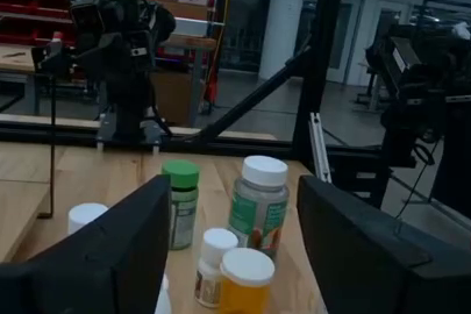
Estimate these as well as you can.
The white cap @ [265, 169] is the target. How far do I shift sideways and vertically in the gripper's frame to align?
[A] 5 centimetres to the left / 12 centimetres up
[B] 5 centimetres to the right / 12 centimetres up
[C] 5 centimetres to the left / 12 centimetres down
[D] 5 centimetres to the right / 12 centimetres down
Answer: [D]
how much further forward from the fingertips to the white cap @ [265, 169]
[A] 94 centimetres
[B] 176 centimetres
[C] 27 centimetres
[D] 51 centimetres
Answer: [C]
